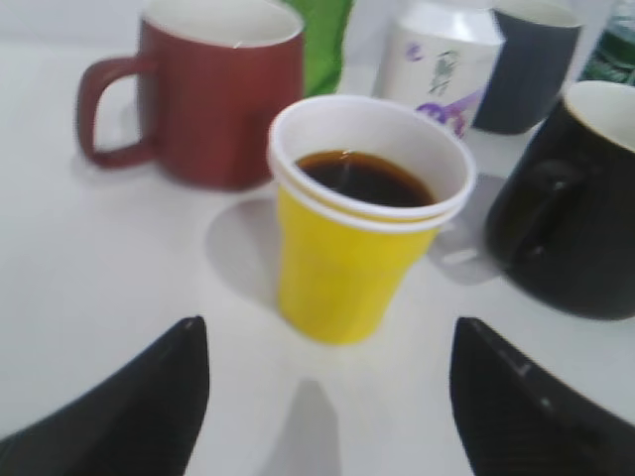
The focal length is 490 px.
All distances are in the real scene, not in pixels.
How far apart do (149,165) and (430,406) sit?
0.659 ft

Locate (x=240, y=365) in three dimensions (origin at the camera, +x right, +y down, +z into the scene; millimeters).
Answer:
(-28, 53, 181)

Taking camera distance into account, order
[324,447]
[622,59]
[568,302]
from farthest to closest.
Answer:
[622,59] > [568,302] > [324,447]

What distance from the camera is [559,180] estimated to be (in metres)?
0.20

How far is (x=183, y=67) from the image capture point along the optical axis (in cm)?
21.3

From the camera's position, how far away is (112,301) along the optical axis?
201 millimetres

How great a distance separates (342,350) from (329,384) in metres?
0.02

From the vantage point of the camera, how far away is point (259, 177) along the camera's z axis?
0.26 meters

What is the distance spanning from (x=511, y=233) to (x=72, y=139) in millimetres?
259

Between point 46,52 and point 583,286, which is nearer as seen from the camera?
point 583,286

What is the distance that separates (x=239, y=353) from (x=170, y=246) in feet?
0.24

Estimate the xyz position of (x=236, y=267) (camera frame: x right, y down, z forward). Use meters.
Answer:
(-0.037, 0.021, 0.222)

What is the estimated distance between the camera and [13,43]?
37.4cm

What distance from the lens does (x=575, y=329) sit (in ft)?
0.67

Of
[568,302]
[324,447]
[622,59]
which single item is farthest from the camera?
[622,59]

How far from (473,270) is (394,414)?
0.09 metres

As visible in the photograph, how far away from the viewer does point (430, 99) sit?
0.25 metres

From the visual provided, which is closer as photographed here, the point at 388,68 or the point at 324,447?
the point at 324,447

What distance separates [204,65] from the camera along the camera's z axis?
21.1 cm

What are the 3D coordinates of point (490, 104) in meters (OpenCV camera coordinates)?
(0.124, -0.084, 0.351)

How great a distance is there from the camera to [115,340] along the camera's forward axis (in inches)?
7.31
